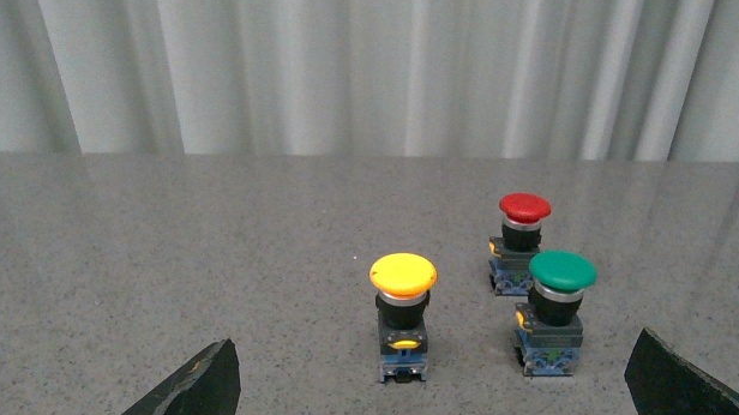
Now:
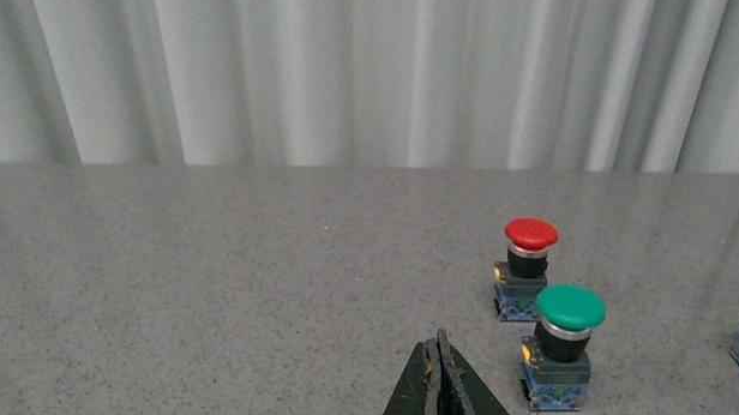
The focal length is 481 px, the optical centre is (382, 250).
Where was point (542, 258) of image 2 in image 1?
[536, 231]
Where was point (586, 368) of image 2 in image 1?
[578, 332]
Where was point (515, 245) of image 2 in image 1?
[509, 218]
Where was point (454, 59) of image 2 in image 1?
[449, 49]
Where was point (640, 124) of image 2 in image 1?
[633, 114]
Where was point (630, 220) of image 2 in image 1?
[623, 204]
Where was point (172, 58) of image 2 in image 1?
[172, 47]
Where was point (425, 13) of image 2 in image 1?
[421, 3]
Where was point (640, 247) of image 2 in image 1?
[632, 229]
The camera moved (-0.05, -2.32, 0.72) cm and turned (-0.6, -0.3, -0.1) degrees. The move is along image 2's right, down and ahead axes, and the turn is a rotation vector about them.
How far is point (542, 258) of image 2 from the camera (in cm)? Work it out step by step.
In image 1: (536, 231)
Lens distortion: small
With the camera's turn undone = (536, 231) rotated by (0.6, 0.3, 0.1) degrees = (539, 226)
Shift in y = 226 − 258 = -32 px
Pixels from centre = 226 − 250 = -24 px
Depth = (focal length × move down − pixels from centre × move ahead) / shift = (481 × (-2.32) − (-24) × 0.72) / (-32) = (-1115.92 − (-17.28)) / (-32) = -1098.64 / (-32) = 34.3 cm
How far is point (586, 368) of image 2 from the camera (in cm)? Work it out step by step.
In image 1: (578, 332)
Lens distortion: small
With the camera's turn undone = (578, 332) rotated by (0.6, 0.3, 0.1) degrees = (580, 327)
Shift in y = 327 − 368 = -41 px
Pixels from centre = 327 − 250 = 77 px
Depth = (focal length × move down − pixels from centre × move ahead) / shift = (481 × (-2.32) − 77 × 0.72) / (-41) = (-1115.92 − 55.44) / (-41) = -1171.36 / (-41) = 28.6 cm
